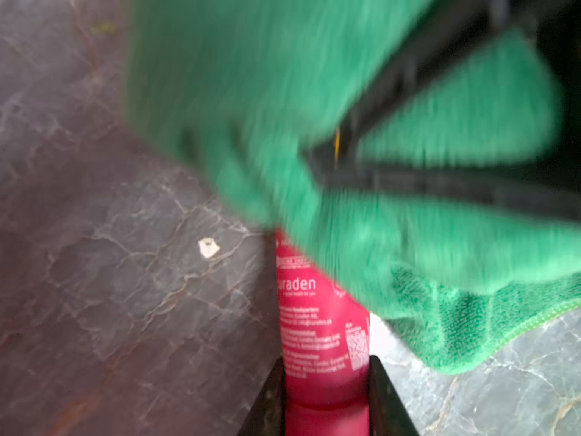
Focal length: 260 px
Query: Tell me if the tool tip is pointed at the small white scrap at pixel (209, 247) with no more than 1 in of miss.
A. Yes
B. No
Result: B
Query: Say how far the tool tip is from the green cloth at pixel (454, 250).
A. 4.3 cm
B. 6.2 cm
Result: B
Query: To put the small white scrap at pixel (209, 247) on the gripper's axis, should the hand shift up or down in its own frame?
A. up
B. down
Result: A
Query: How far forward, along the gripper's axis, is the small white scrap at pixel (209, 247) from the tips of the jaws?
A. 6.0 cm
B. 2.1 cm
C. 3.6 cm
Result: B
